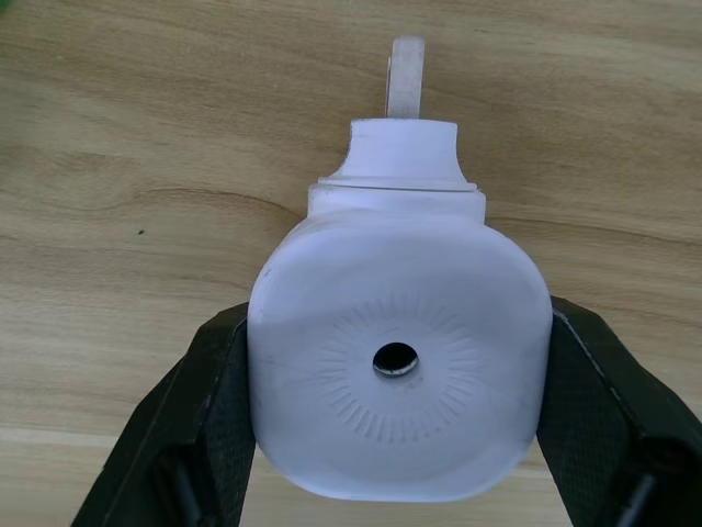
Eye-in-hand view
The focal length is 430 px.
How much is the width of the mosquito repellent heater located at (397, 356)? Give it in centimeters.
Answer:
Something like 4.9 centimeters.
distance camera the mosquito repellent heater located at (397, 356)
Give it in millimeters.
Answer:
83 millimeters from the camera.
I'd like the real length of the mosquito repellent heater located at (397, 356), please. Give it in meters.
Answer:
0.094 meters end to end.
